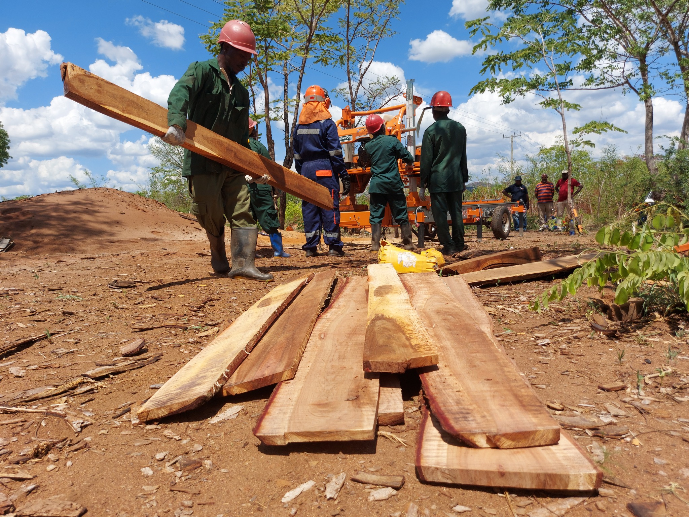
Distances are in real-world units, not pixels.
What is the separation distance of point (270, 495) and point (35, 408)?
1178mm

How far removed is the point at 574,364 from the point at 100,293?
12.1 ft

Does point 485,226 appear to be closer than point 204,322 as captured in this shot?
No

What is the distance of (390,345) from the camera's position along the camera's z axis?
5.80 ft

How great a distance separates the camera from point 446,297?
2.81m

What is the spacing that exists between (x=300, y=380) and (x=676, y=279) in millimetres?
2098

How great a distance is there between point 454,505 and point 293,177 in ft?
13.4

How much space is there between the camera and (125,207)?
379 inches

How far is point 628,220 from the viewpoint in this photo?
2.93 metres

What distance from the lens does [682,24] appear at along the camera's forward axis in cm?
1127

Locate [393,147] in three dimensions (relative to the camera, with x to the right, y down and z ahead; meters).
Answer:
(0.67, -1.52, 6.04)

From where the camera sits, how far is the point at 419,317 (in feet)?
7.00

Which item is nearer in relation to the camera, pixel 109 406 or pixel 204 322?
pixel 109 406

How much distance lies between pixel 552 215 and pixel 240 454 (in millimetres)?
16463

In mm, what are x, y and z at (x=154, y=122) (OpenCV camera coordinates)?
(-1508, -1076, 3496)

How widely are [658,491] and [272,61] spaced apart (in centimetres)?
1192

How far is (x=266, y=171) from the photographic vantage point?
4.47 m

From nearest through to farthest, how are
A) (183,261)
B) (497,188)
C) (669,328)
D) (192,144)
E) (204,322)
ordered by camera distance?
(669,328) < (204,322) < (192,144) < (183,261) < (497,188)

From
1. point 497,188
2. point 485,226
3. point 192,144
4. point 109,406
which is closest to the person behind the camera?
point 109,406

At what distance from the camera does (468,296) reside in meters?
3.10

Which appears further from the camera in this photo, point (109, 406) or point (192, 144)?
point (192, 144)

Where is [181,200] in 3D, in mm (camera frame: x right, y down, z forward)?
(-7285, -2594, 19719)

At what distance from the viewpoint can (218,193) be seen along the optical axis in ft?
13.6
